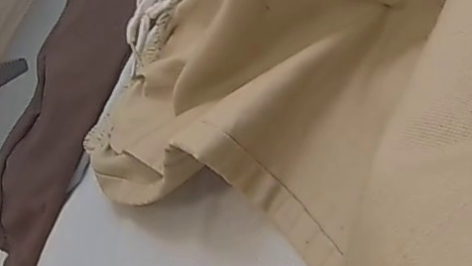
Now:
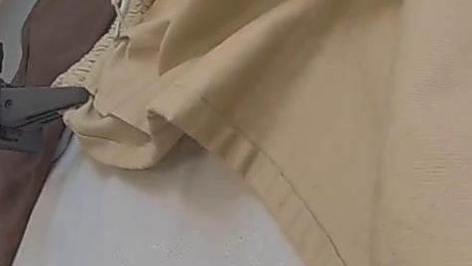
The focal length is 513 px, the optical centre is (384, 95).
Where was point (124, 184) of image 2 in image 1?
[141, 220]
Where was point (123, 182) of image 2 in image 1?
[140, 218]
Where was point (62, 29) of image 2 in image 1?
[79, 58]
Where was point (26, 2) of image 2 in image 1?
[42, 27]
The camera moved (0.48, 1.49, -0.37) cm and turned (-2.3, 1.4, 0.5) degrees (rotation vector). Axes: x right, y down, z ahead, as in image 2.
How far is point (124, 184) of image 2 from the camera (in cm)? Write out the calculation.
In image 1: (141, 220)
Lens distortion: too large to triangulate
Estimated depth ≈ 28.0 cm
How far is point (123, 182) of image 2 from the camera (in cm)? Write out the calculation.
In image 1: (140, 218)
Lens distortion: too large to triangulate
Estimated depth ≈ 28.1 cm
